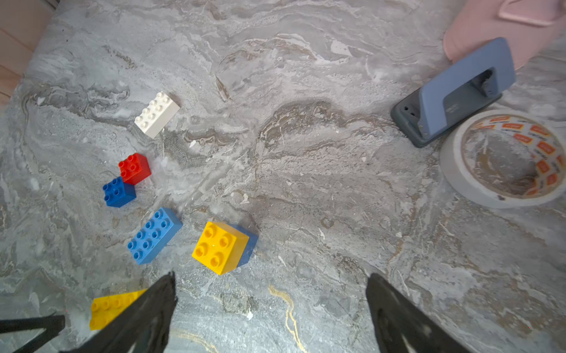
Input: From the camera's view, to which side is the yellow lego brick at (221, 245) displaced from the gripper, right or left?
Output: left
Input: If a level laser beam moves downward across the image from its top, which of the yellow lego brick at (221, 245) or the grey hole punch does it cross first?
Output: the grey hole punch
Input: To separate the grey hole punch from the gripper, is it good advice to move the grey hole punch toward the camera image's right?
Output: yes
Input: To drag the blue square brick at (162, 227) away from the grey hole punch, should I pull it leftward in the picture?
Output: yes
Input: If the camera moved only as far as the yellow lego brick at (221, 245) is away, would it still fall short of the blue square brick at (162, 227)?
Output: yes
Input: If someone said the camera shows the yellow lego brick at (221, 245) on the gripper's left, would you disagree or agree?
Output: agree
